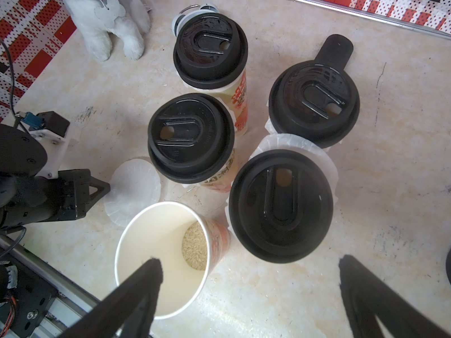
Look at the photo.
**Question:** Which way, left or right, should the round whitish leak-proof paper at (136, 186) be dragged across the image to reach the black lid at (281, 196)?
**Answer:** Right

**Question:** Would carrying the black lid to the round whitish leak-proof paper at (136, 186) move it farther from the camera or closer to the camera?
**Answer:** Farther

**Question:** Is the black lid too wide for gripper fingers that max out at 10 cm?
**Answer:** No

